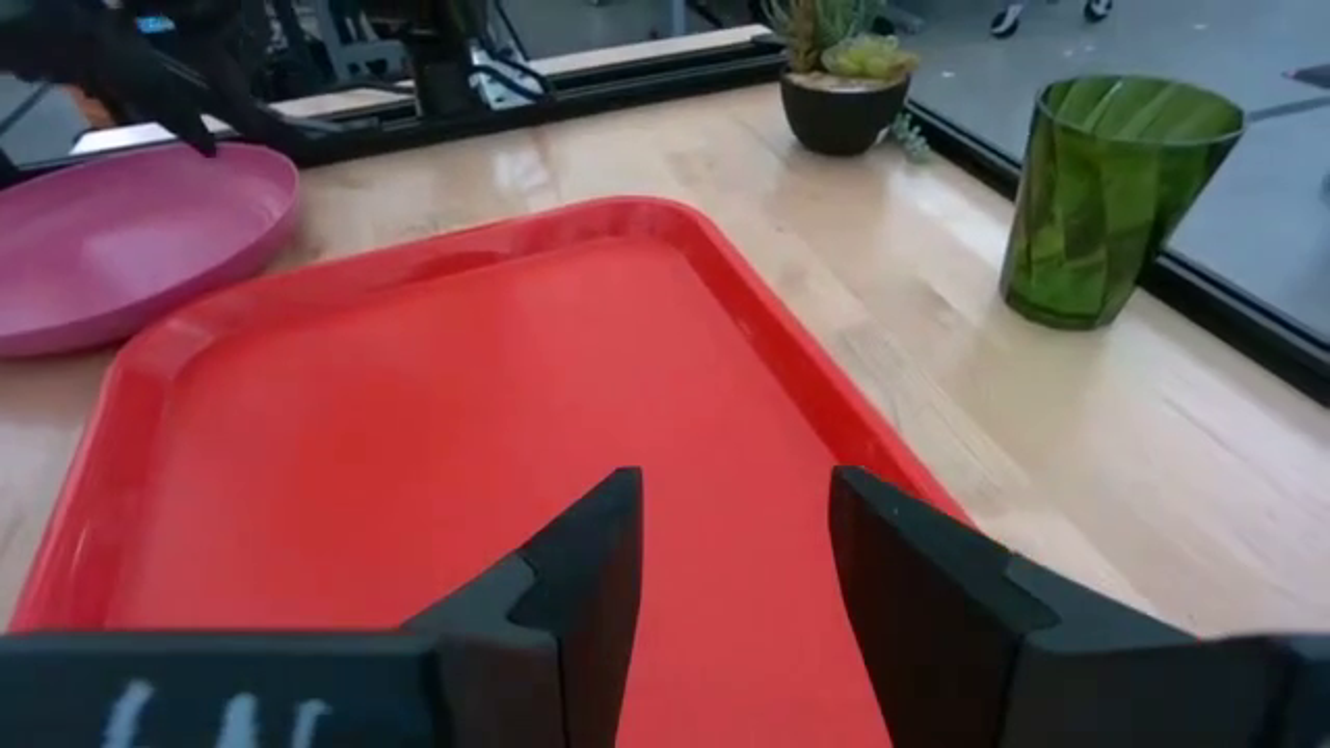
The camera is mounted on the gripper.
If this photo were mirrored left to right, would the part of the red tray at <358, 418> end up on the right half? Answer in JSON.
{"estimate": "yes"}
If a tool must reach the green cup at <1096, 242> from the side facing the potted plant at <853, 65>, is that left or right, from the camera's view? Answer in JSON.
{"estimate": "left"}
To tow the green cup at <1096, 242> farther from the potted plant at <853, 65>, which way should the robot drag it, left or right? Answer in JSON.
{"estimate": "right"}
